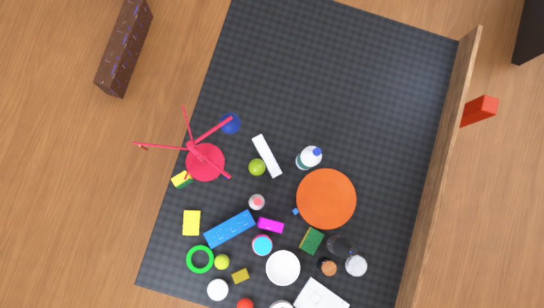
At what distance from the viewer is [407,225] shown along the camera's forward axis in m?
1.693

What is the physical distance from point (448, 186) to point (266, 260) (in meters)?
1.632

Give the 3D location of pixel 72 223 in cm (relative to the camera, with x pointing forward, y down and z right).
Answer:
(250.0, 43.6, -124.7)

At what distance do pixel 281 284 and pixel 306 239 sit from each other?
204mm

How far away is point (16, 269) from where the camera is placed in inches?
96.15

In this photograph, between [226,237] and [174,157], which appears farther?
[174,157]

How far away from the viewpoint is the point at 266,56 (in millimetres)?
1748

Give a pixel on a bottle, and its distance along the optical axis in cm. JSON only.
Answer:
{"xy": [256, 201], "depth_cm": 143.3}

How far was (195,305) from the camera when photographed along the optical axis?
2487mm

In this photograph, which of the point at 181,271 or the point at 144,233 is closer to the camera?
the point at 181,271

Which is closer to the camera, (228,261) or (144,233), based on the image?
(228,261)

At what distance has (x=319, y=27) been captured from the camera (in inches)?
70.15

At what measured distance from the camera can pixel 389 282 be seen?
165.7 centimetres

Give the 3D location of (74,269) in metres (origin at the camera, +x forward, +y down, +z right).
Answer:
(2.465, 0.711, -1.221)

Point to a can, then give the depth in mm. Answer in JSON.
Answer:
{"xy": [356, 265], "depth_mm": 1621}

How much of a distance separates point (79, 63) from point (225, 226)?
1756mm

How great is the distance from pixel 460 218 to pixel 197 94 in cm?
194.5

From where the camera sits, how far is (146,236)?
8.270 feet

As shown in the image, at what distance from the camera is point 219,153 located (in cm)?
166.4

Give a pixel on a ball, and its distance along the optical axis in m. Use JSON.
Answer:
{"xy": [231, 124], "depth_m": 1.212}
